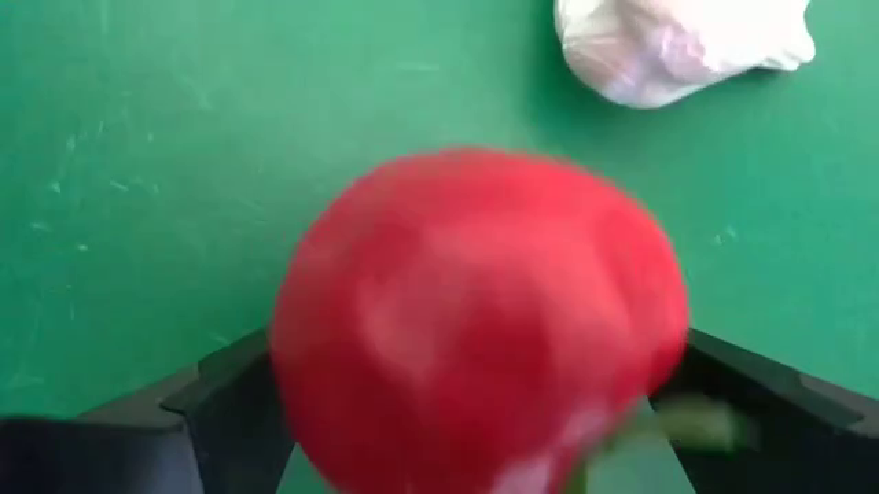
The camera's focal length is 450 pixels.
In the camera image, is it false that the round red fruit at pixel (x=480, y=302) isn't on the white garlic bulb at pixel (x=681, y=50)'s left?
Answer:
yes
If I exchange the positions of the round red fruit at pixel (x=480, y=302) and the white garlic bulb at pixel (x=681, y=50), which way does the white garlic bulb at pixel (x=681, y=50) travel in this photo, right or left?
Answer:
left
